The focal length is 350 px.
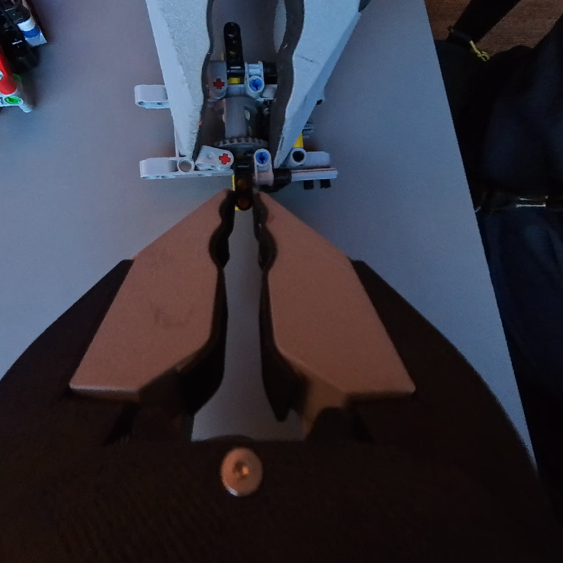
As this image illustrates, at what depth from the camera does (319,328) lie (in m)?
0.08

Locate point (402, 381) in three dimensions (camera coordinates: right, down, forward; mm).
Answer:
(22, 17, 73)

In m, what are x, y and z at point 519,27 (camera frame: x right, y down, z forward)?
(0.750, -0.821, 1.081)

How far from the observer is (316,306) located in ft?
0.28

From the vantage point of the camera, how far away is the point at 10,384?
0.209 ft

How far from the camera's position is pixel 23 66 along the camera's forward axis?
0.14m

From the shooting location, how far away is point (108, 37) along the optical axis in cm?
15.0

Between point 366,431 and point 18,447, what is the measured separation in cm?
5.7

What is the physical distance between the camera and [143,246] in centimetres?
15.3

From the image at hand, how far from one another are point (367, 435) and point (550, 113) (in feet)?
0.85

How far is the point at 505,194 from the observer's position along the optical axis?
23.9 cm

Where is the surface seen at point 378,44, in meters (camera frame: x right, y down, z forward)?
(0.055, -0.138, 0.188)

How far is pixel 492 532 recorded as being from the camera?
0.05 metres

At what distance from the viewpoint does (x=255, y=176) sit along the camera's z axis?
0.473 feet
